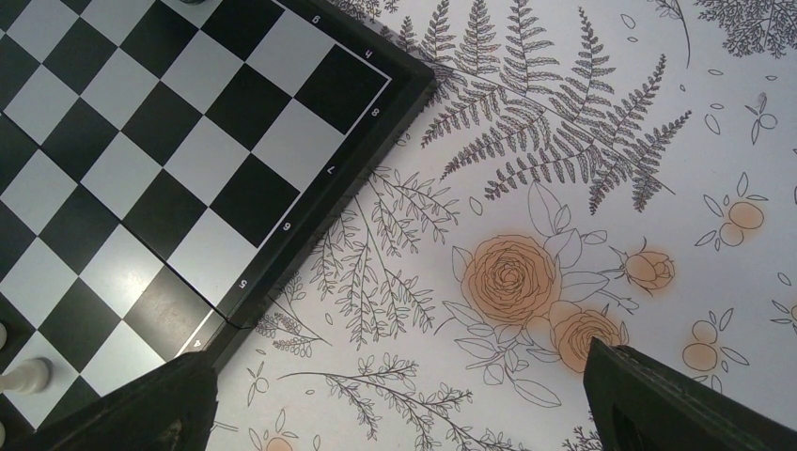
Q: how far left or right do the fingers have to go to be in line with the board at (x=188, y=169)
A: left: 10.4 cm
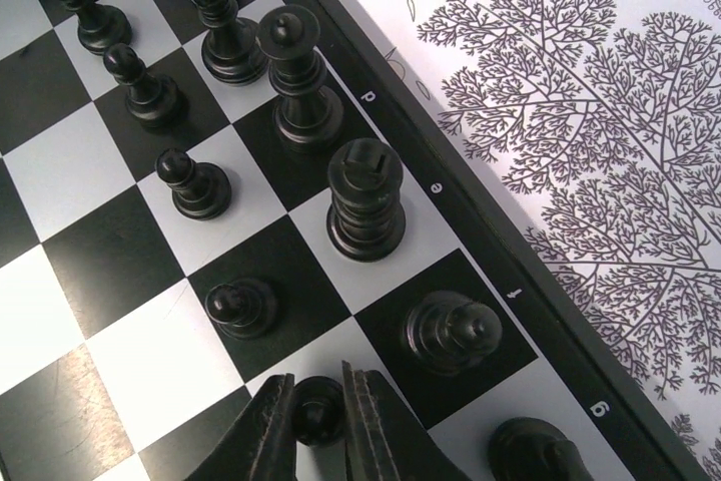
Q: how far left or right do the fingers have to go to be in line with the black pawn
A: left: 0.2 cm
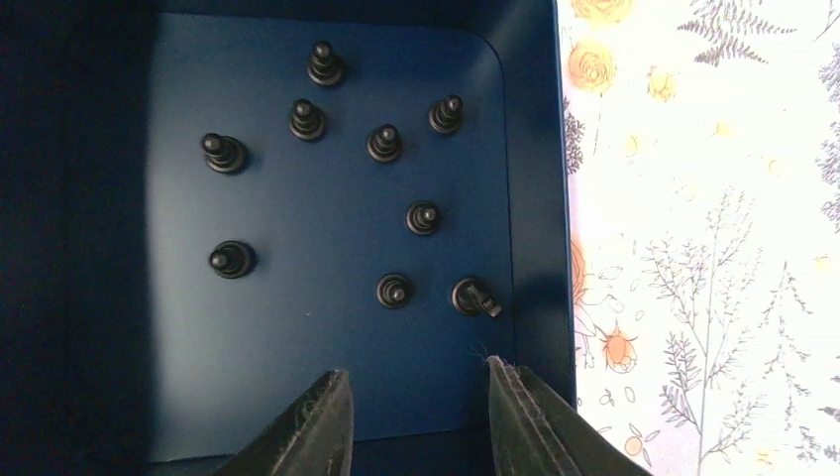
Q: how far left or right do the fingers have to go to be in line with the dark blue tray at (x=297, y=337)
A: left: 5.7 cm
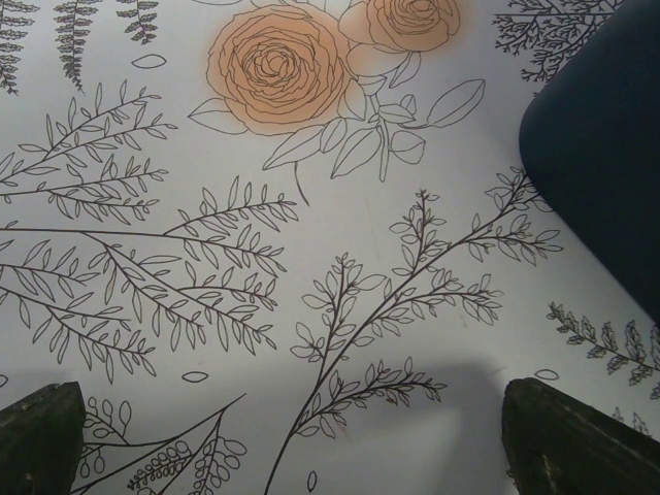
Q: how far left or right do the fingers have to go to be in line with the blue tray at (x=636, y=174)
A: right: 6.6 cm
